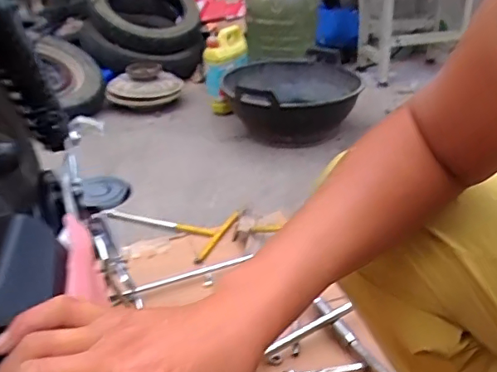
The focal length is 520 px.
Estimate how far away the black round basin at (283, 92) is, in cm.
141.0
